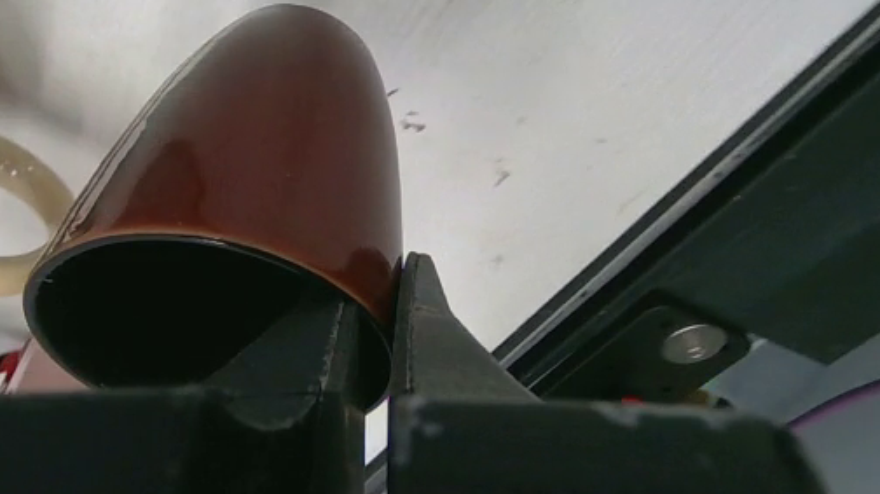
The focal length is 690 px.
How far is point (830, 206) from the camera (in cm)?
28.4
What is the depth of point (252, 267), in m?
0.154
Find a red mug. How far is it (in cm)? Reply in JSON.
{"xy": [247, 187], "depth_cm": 11.0}
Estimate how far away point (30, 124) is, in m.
0.250
